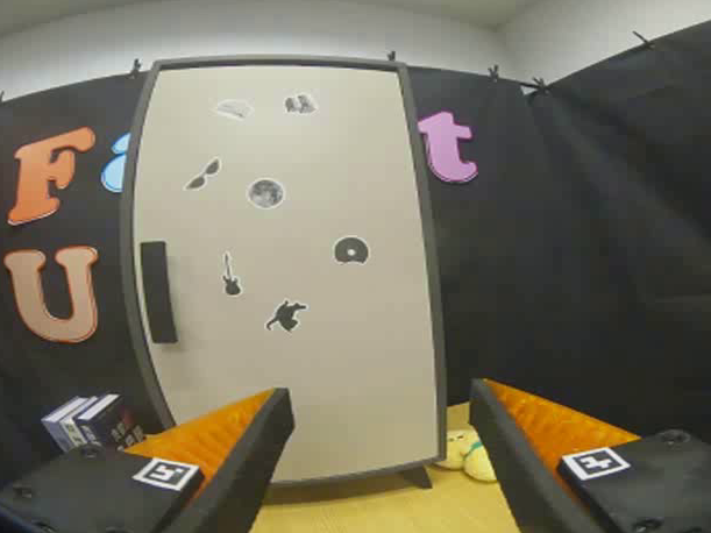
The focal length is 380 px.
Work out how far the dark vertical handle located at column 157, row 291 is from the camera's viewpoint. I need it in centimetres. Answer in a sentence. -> The depth of the dark vertical handle located at column 157, row 291 is 36.8 cm.
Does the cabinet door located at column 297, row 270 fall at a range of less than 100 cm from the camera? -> Yep.
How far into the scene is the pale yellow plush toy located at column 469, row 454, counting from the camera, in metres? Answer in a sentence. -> The z-distance from the camera to the pale yellow plush toy located at column 469, row 454 is 0.591 m.
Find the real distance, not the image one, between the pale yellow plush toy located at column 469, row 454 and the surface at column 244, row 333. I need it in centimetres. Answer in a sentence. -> As the crow flies, the pale yellow plush toy located at column 469, row 454 to the surface at column 244, row 333 is 48.0 cm.
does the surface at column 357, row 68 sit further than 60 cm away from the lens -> Nope.
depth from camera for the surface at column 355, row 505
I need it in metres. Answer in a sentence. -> Measured from the camera, the surface at column 355, row 505 is 0.547 m away.
